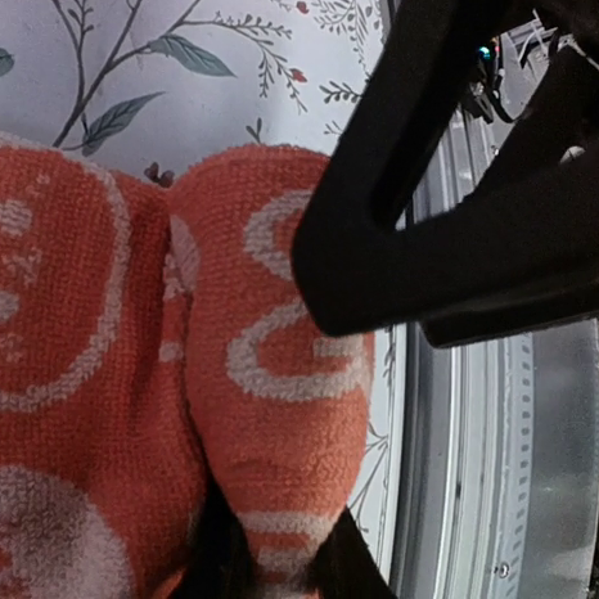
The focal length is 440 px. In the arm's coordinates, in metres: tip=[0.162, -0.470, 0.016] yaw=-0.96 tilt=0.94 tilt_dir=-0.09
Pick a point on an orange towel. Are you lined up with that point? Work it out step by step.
Orange towel: at (91, 332)
Going straight down, the gripper lands at: (242, 493)
Error right in the image ≈ -0.044 m
Error up in the image ≈ 0.038 m
Image right, in the arm's axes = (cos(yaw), sin(yaw)) = (cos(-0.96), sin(-0.96)) = (0.574, -0.819)
Image up, in the arm's axes = (-sin(yaw), cos(yaw)) = (0.819, 0.574)
Move = error right × image right + error up × image up = -0.044 × (0.574, -0.819) + 0.038 × (0.819, 0.574) = (0.006, 0.058) m
Goal = tip + move = (0.162, -0.470) + (0.006, 0.058) = (0.168, -0.412) m
Distance to move = √(0.006² + 0.058²) = 0.058 m
Lined up (within 0.02 m)? 0.058 ≥ 0.02, so no
